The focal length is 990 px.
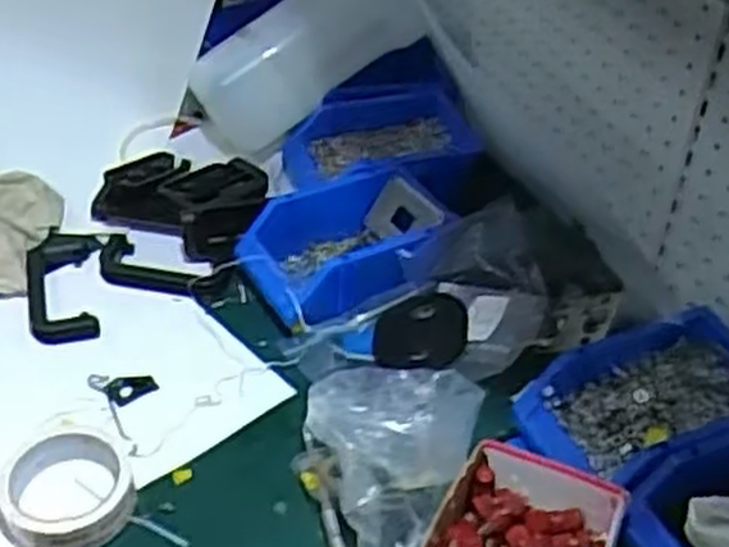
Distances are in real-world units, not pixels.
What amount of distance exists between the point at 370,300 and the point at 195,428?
0.200 metres

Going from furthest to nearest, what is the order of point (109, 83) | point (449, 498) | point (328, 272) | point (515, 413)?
point (109, 83), point (328, 272), point (515, 413), point (449, 498)

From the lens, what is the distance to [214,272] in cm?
94.0

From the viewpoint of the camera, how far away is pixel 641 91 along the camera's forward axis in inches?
34.65

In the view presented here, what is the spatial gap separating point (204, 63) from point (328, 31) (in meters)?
0.144

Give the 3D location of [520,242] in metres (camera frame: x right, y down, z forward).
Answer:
(0.146, -0.029, 0.931)

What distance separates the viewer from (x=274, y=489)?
2.494 feet

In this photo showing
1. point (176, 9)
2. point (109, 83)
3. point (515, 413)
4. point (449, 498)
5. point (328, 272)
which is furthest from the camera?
point (109, 83)

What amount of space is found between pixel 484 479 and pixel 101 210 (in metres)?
0.481

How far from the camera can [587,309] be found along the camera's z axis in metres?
0.909

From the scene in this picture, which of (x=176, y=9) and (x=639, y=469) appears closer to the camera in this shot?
(x=639, y=469)

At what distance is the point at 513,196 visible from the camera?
3.168 ft

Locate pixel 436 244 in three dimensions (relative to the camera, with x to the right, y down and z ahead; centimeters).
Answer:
(6.5, -2.7, 90.6)

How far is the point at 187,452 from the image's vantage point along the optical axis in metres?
0.812

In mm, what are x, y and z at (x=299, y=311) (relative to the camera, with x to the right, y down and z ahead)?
(-59, 35, 894)

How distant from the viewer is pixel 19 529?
700 mm

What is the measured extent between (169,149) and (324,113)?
7.01 inches

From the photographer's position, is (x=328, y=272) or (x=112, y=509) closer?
(x=112, y=509)

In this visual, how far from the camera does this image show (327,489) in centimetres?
74.9

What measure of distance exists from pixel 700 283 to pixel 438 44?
0.428m

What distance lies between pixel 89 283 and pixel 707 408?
554 mm

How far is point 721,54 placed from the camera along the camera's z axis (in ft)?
2.587

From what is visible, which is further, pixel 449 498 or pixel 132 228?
pixel 132 228
